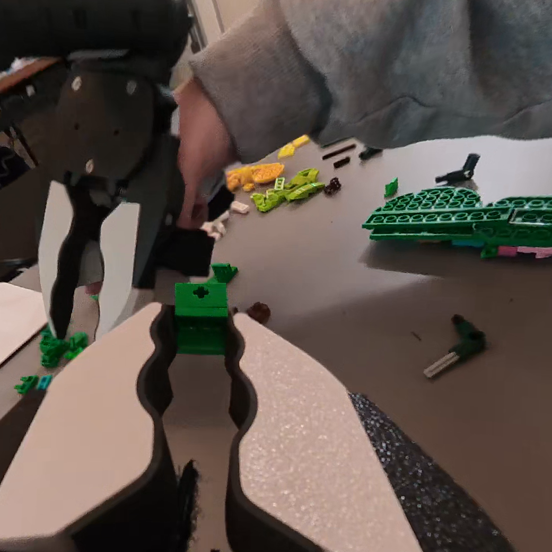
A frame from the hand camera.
(1) Is the spot at pixel column 75, row 532 farther from the camera than the spot at pixel column 216, row 517? (yes/no)
Solution: No
(2) What's the depth of the spot at pixel column 464, row 17 in this frame? Answer in a sentence.
Solution: The depth of the spot at pixel column 464, row 17 is 20.2 cm.
(3) what depth is the spot at pixel column 74, row 283 at
Answer in a sentence.
Solution: From the look of it, the spot at pixel column 74, row 283 is 24.6 cm from the camera.
(4) What is the depth value of the spot at pixel column 315, row 125? Answer in a sentence.
Solution: The estimated depth of the spot at pixel column 315, row 125 from the camera is 24.4 cm.
(5) What's the range from the camera to the spot at pixel column 67, row 44? Answer in a sentence.
Solution: The spot at pixel column 67, row 44 appears at a camera distance of 17.2 cm.
(6) Could you estimate how far the spot at pixel column 497, row 495 is from the camera? Answer in a sentence.
Solution: The distance between the lens and the spot at pixel column 497, row 495 is 16.3 cm.
